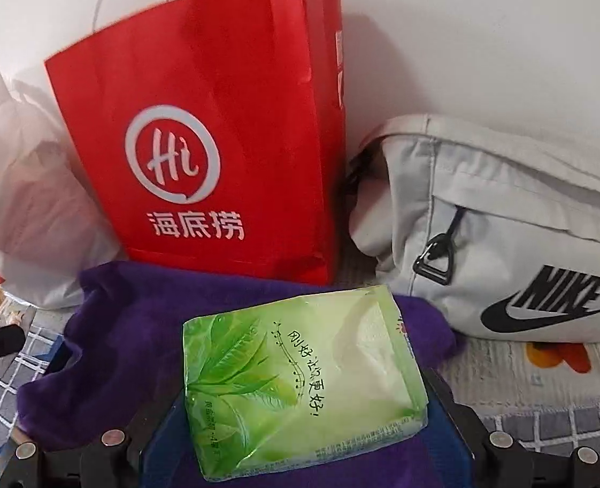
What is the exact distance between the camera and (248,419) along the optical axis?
87 millimetres

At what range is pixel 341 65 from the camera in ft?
0.834

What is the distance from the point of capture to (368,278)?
32.9 centimetres

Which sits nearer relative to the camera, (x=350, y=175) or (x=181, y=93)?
(x=181, y=93)

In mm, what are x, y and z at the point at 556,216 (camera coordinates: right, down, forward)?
(187, -27, 188)

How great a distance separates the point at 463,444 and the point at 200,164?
231 mm

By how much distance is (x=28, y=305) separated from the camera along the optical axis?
336 mm

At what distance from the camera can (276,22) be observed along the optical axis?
0.533 ft

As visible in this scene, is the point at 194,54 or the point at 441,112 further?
the point at 441,112

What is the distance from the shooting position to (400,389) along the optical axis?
0.290 feet

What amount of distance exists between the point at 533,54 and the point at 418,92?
0.134 metres

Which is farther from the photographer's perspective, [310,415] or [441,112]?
[441,112]

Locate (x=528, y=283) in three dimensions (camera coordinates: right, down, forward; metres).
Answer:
(0.174, 0.025, 0.208)

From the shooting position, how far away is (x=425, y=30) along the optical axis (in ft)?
0.794

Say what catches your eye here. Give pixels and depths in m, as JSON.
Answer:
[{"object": "grey Nike bag", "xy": [515, 242], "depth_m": 0.204}, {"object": "green tissue pack", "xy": [295, 381], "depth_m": 0.092}, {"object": "purple towel", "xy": [114, 349], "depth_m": 0.278}]

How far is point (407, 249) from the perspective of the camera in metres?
0.256

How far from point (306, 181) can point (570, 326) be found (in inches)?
10.30

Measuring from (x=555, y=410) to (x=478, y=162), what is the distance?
21.6cm
